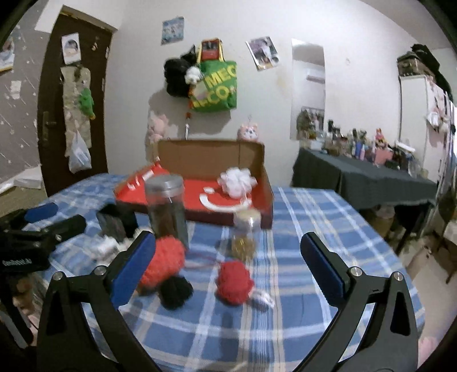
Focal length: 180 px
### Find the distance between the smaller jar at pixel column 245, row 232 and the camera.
24.6 cm

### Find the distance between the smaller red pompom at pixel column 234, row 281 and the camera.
19.0 cm

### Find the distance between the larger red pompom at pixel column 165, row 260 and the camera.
18.1 cm

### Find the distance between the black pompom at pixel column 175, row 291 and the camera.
17.1 cm

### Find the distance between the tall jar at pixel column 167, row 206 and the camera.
22.7 cm

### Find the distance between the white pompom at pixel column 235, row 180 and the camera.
47.8 cm

